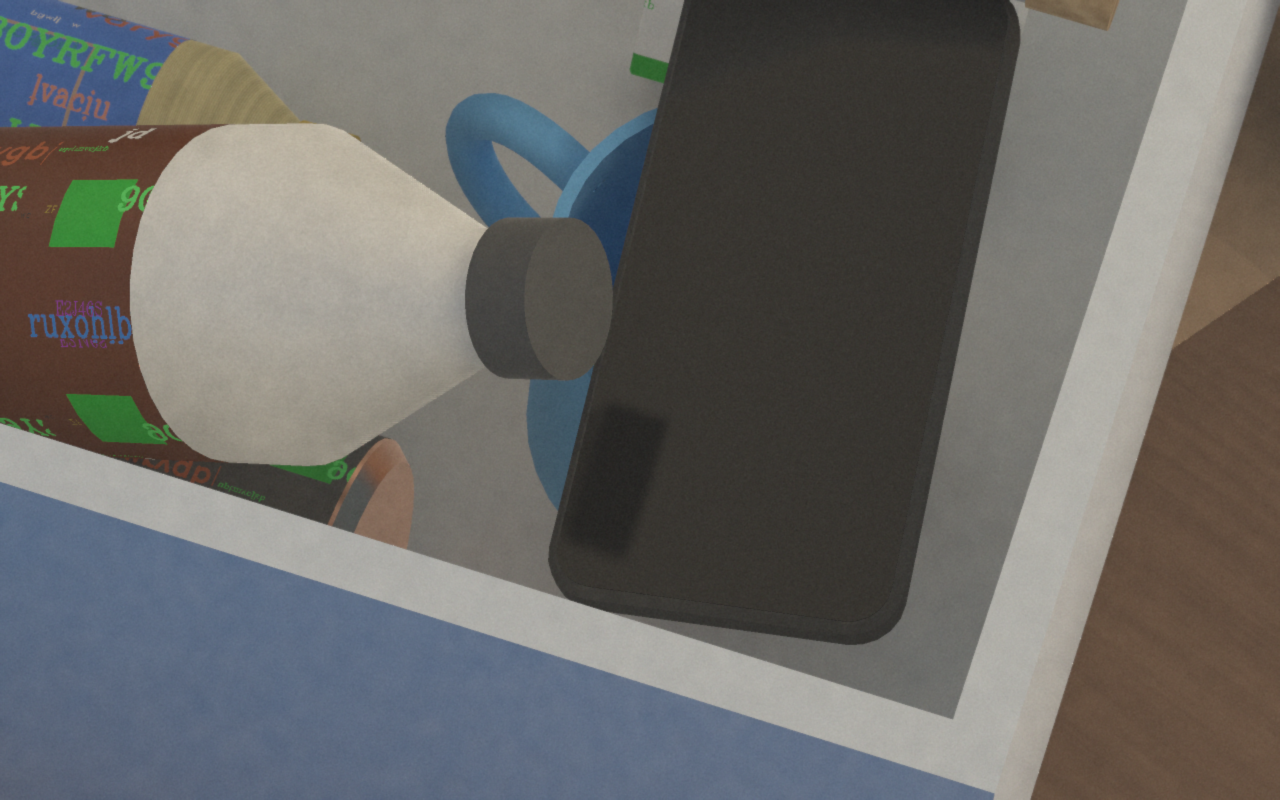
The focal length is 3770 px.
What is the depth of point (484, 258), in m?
0.687
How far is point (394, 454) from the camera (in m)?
0.827
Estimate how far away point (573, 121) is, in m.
0.929
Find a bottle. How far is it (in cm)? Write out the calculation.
Position in the image: (263, 292)
Edge pixels: (306, 123), (306, 465)
Apparent span = 465 − 123 = 342 px
Actual span ≈ 6.5 cm
Depth = focal length × actual span ÷ apparent span = 3770 × 6.5 ÷ 342 = 71.7 cm
